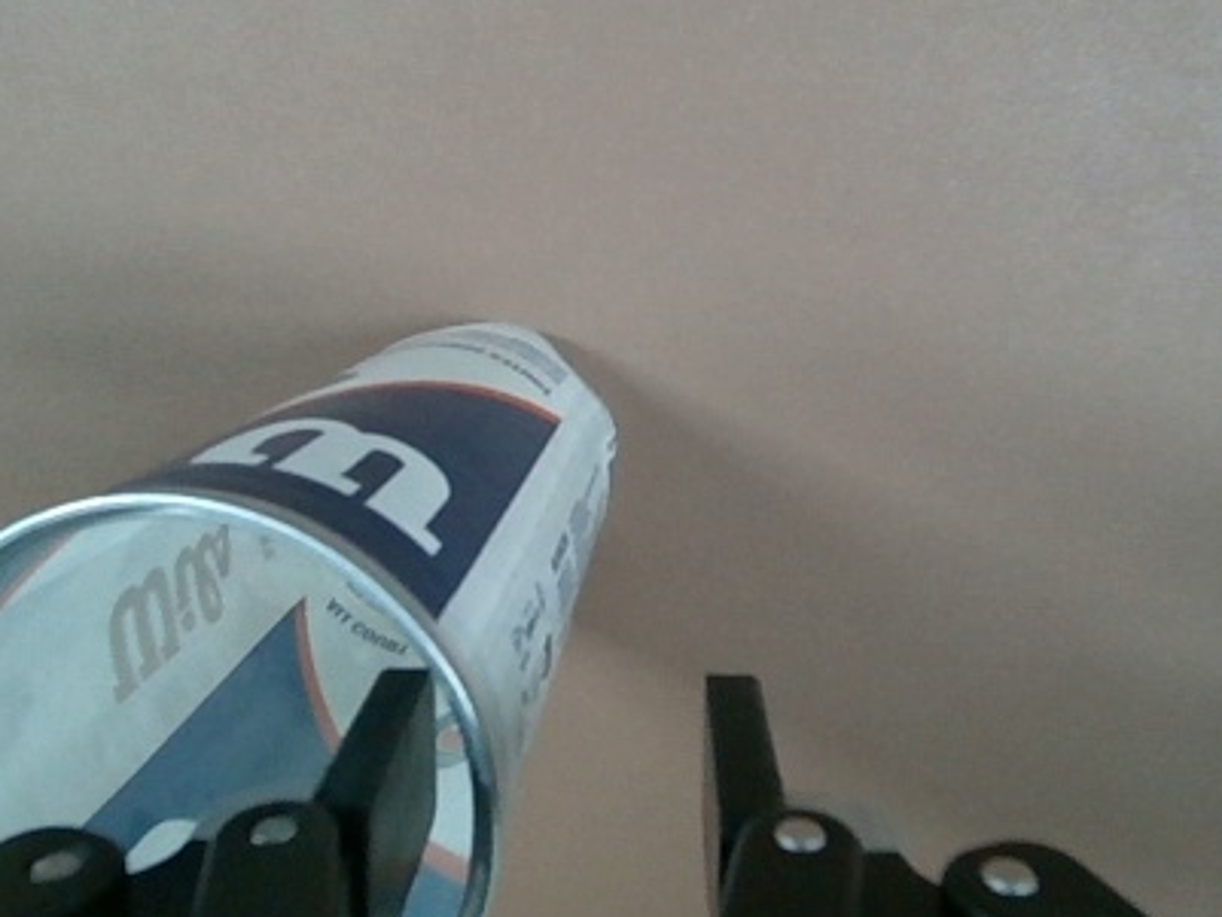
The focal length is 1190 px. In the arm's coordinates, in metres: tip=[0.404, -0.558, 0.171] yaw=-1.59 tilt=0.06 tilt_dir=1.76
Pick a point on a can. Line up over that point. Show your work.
Can: at (153, 659)
Where the gripper would land: (639, 493)
Error right in the image ≈ -0.070 m
Error up in the image ≈ 0.009 m, ignoring height (the point only appears below the landing spot because of the viewpoint)
Image right, in the arm's axes = (cos(yaw), sin(yaw)) = (cos(-1.59), sin(-1.59)) = (-0.019, -1.000)
Image up, in the arm's axes = (-sin(yaw), cos(yaw)) = (1.000, -0.019)
Move = error right · image right + error up · image up = -0.070 · (-0.019, -1.000) + 0.009 · (1.000, -0.019) = (0.010, 0.070) m
Target = tip + move = (0.404, -0.558) + (0.010, 0.070) = (0.414, -0.488) m
Distance to move = √(0.010² + 0.070²) = 0.071 m
Already lined up (within 0.02 m)? 0.071 ≥ 0.02, so no
